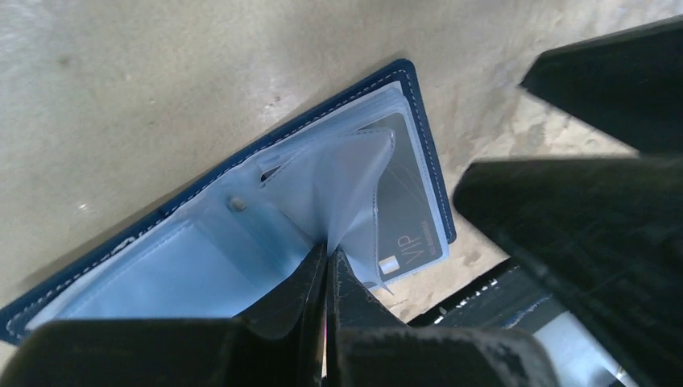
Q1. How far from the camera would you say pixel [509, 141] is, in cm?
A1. Around 18 cm.

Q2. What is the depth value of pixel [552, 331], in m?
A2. Pixel [552, 331] sits about 0.33 m away.

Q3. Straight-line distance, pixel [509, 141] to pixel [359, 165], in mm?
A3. ~90 mm

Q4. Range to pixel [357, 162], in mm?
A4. 132 mm.

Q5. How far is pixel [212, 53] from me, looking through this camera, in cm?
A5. 10 cm.

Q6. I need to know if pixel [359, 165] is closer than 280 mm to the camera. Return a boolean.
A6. true

